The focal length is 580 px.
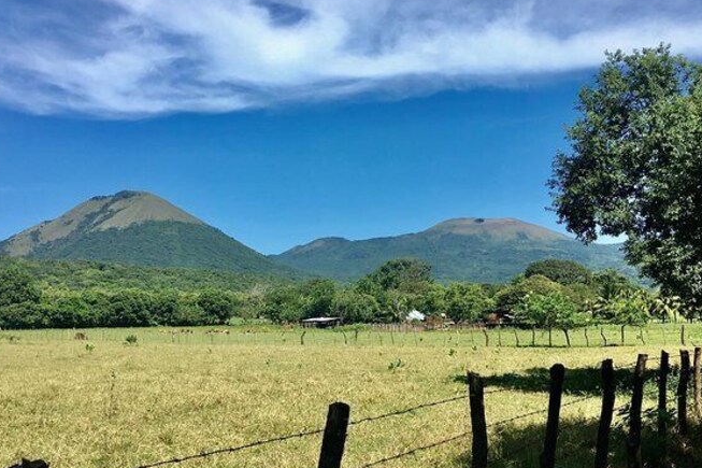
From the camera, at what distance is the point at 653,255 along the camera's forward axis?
848 inches

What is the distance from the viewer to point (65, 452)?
14717 mm

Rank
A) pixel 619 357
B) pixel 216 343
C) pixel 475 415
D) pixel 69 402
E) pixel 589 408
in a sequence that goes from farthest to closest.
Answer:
pixel 216 343, pixel 619 357, pixel 69 402, pixel 589 408, pixel 475 415

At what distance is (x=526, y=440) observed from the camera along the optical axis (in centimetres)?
1442

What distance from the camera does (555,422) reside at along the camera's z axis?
25.9ft

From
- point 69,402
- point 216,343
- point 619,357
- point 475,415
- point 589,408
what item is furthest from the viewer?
point 216,343

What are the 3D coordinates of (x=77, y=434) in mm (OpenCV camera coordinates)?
(-7939, 5819, 16936)

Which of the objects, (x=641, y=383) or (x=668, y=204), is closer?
(x=641, y=383)

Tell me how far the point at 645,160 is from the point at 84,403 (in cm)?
2446

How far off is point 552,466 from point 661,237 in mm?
18252

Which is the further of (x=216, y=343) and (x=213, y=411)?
(x=216, y=343)

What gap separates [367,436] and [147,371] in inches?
907

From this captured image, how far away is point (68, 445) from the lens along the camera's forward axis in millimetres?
15337

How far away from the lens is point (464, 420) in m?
17.1

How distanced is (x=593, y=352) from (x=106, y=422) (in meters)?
42.5

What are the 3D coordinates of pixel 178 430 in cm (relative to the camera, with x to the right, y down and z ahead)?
(-509, 583, 1721)

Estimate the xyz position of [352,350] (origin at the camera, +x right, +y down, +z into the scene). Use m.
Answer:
(0.12, 11.43, 56.96)

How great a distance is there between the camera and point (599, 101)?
28113 mm

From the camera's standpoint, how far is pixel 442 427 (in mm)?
16152

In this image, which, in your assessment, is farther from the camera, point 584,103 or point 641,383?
point 584,103

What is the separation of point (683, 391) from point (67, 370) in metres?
34.3

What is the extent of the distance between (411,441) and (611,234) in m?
16.2

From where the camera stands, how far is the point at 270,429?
57.0 feet
